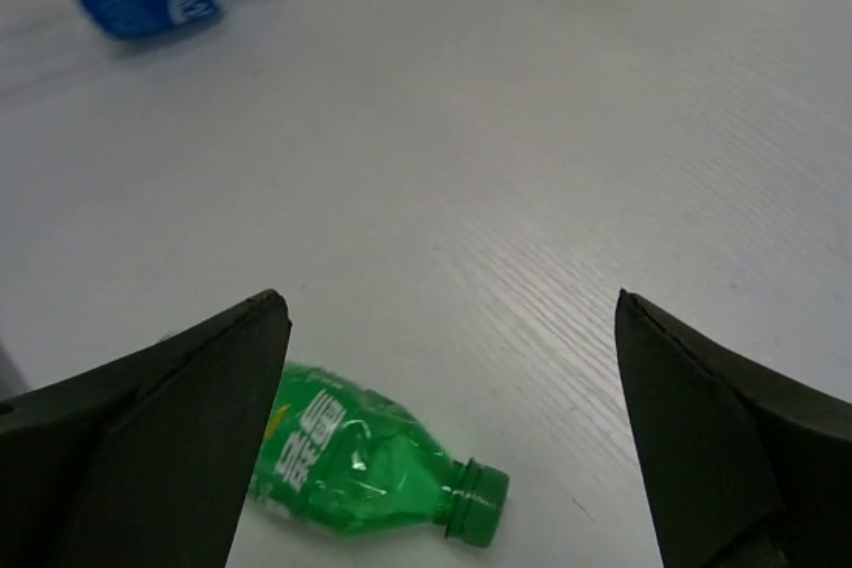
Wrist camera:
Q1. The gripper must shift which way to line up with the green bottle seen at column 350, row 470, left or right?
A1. Pretty sure it's left.

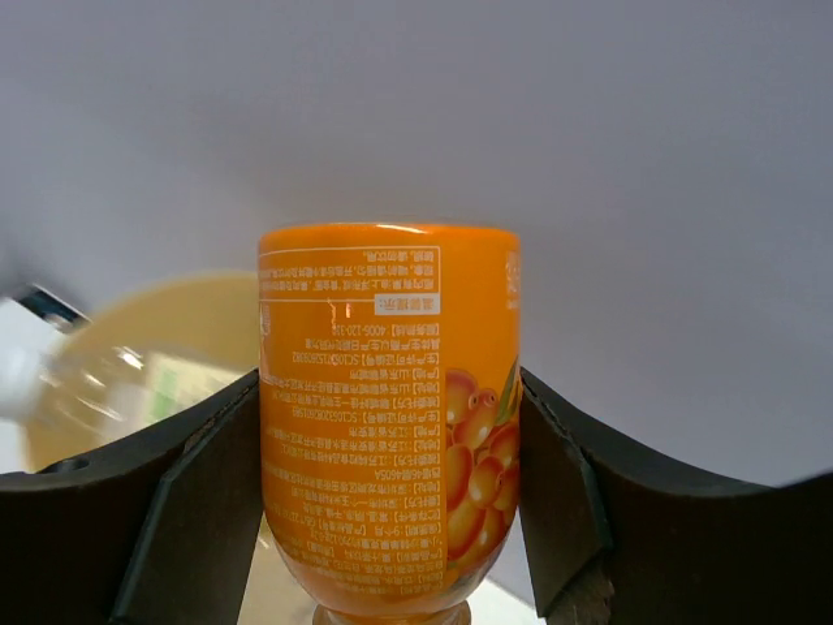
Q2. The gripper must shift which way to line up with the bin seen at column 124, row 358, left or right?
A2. Pretty sure it's left.

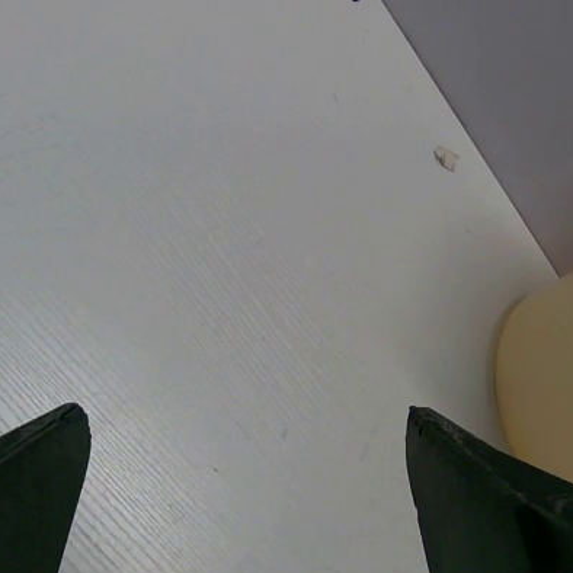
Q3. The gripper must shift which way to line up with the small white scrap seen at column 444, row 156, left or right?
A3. Pretty sure it's right.

